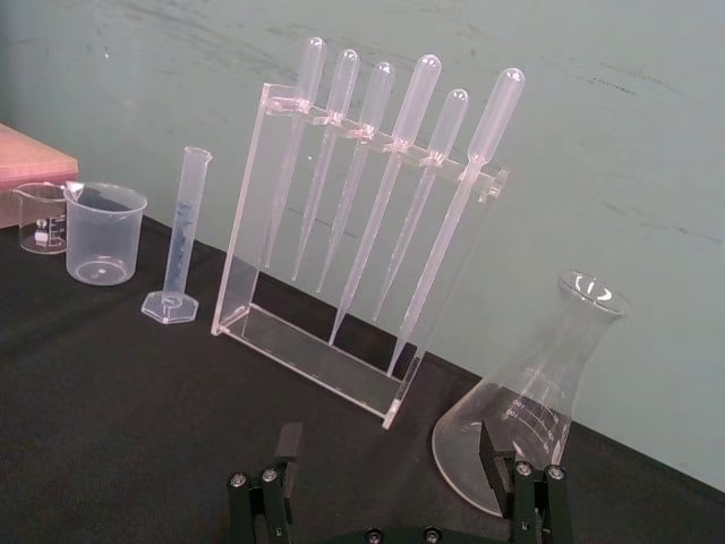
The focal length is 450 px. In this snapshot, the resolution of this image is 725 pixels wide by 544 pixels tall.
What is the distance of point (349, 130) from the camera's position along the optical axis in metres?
0.271

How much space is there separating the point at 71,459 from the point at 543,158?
1.842 feet

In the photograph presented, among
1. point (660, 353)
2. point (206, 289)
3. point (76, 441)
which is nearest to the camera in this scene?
point (76, 441)

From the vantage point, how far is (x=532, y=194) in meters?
0.583

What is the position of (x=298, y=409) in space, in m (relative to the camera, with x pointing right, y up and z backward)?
(-0.047, -0.090, -0.307)

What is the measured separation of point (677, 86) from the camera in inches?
19.42

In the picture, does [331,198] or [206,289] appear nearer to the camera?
[206,289]

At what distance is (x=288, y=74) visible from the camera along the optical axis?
64.6 cm

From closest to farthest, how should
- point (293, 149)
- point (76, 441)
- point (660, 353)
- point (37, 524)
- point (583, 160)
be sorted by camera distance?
1. point (37, 524)
2. point (76, 441)
3. point (293, 149)
4. point (583, 160)
5. point (660, 353)

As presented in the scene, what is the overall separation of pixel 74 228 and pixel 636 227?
598 mm

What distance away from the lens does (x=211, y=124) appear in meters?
0.717

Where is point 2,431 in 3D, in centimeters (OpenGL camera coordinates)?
(-18.9, -7.9, -23.0)

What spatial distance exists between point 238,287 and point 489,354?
1.483ft

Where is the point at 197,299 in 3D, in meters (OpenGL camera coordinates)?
(-0.144, -0.018, -0.380)

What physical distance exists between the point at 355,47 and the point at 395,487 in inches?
21.73

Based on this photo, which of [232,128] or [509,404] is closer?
[509,404]

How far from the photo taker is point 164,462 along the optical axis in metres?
0.242

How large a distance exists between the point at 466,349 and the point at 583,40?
0.435 metres

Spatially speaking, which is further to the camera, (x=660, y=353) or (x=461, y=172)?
(x=660, y=353)

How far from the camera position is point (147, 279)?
15.04 inches

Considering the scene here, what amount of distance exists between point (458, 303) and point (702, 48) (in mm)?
410

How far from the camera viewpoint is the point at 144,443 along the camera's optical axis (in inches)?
9.80

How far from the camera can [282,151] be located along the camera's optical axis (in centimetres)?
30.0
